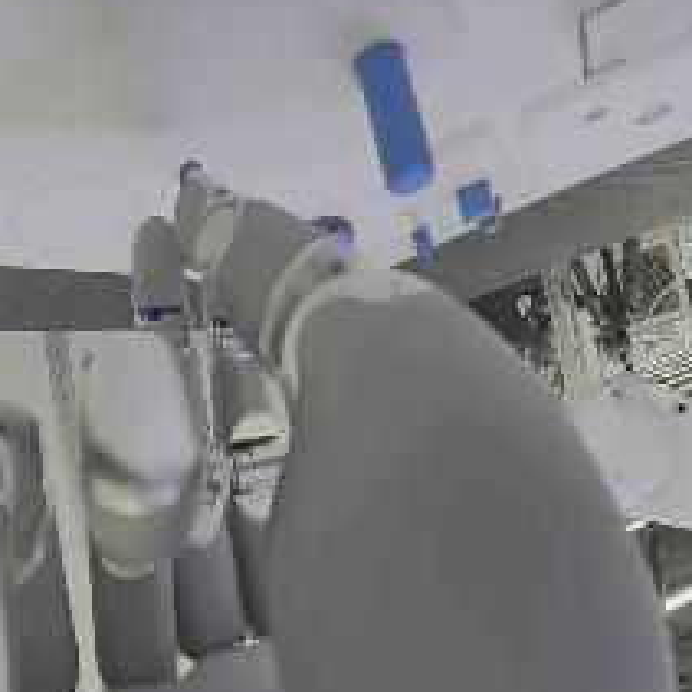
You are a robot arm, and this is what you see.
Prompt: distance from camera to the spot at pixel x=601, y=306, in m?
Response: 0.777 metres

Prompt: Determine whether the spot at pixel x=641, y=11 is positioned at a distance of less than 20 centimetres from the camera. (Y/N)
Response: Y

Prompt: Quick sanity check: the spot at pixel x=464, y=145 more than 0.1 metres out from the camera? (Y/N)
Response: Y

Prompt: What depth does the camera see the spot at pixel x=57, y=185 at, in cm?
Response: 15.7 centimetres

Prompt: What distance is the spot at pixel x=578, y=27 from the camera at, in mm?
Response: 129 millimetres

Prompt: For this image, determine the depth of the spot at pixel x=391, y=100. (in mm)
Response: 129 millimetres

